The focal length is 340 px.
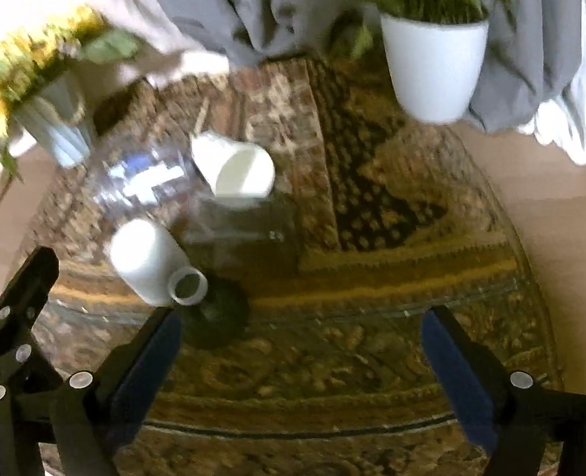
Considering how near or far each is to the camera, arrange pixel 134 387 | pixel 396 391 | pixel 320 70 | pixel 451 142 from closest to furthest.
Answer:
1. pixel 134 387
2. pixel 396 391
3. pixel 451 142
4. pixel 320 70

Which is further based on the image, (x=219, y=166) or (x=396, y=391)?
(x=219, y=166)

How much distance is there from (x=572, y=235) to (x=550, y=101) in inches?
7.93

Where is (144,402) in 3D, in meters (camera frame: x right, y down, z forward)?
(-0.043, 0.048, 0.083)

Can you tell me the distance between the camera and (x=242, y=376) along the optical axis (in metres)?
0.269

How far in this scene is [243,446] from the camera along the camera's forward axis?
23.1cm

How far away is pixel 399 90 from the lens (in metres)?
0.417

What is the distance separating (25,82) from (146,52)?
0.245 meters

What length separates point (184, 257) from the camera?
0.318 metres

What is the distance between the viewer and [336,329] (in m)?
0.281

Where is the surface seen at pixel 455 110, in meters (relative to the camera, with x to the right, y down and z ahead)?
(0.222, -0.171, 0.400)

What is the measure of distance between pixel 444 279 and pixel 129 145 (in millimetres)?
514

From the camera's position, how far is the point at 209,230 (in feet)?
0.951

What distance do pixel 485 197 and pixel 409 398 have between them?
23.3 cm

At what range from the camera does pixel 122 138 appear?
0.535 m

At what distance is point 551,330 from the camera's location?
0.232 m

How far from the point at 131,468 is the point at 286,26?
2.080 ft

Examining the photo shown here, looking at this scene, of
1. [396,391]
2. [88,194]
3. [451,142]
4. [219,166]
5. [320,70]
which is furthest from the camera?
[320,70]

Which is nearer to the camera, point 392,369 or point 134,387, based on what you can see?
point 134,387

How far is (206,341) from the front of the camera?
0.283 meters

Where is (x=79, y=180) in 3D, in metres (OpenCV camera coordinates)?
(-0.363, -0.092, 0.487)

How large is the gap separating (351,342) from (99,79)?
0.624 metres

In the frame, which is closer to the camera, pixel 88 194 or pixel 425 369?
pixel 425 369
